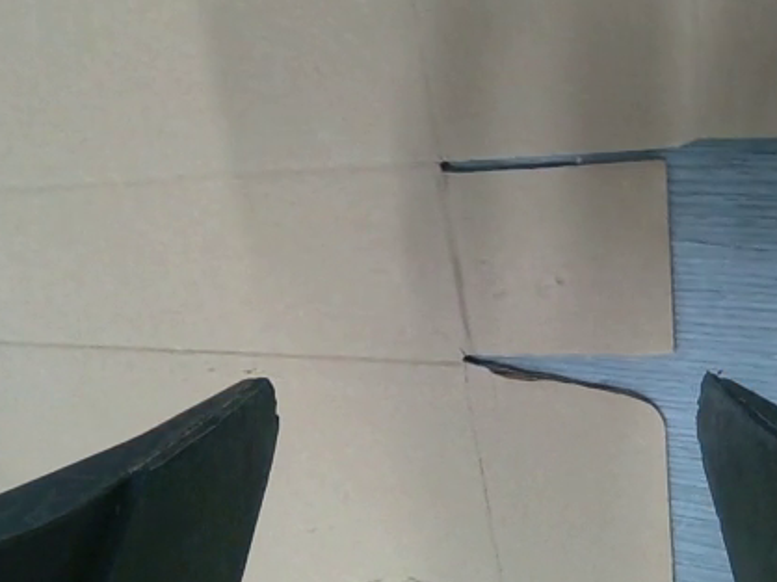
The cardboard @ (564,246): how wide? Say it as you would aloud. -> six centimetres
